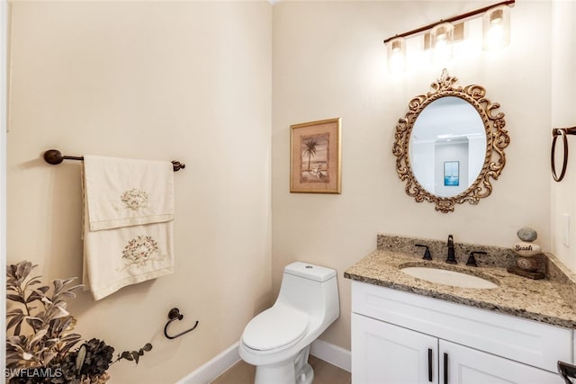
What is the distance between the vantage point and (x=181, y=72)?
1.53m

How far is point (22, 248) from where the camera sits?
101 cm

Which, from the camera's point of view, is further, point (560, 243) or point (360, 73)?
point (360, 73)

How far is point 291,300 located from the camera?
1809 mm

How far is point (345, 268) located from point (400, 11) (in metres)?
1.68

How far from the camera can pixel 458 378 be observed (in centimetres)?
103

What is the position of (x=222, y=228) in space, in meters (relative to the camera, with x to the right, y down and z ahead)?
(-0.44, 0.25, 1.78)

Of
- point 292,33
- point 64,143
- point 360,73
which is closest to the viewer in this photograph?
point 64,143

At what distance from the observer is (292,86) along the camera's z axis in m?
2.05

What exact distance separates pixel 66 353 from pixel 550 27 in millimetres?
2492

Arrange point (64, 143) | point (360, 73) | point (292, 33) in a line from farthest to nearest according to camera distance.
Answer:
point (292, 33) > point (360, 73) > point (64, 143)

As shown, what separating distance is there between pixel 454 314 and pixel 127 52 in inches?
74.5

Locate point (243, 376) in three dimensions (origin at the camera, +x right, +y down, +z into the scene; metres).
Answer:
(-0.30, 1.23, 1.74)

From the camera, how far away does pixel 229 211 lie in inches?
71.9

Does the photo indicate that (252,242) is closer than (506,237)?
No

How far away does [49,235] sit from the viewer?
1.08m

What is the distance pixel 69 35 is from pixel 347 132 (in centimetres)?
153

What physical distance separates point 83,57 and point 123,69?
0.54 ft

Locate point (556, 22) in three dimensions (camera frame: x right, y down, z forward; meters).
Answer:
(1.21, -0.76, 1.17)

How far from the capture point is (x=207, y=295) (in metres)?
1.69

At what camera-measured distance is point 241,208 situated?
1.91 meters

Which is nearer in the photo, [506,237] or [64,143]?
[64,143]

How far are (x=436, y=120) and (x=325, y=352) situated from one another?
1.74 meters
